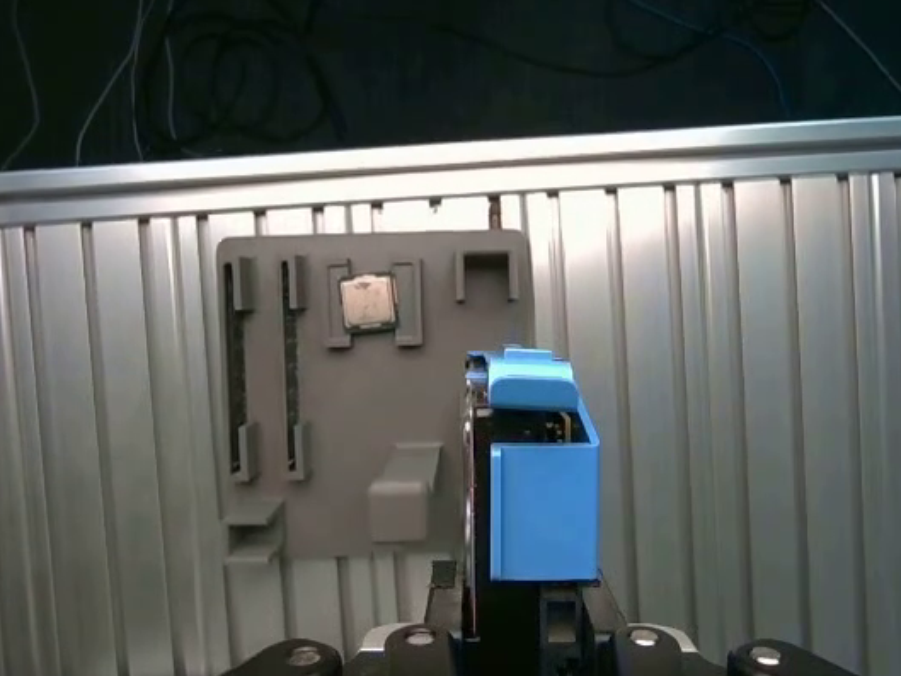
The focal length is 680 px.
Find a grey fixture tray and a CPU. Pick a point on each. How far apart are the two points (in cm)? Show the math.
Grey fixture tray: at (431, 280), depth ≈ 45.0 cm
CPU: at (365, 303), depth ≈ 43.8 cm
Gap across the image ≈ 4.5 cm
Depth gap = 45.0 - 43.8 = 1.2 cm
Total distance = √(gap across the image² + depth gap²) = √(4.5² + 1.2²) = 4.7 cm
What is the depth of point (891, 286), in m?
0.459
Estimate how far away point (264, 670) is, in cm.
10.0
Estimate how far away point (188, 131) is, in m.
1.275
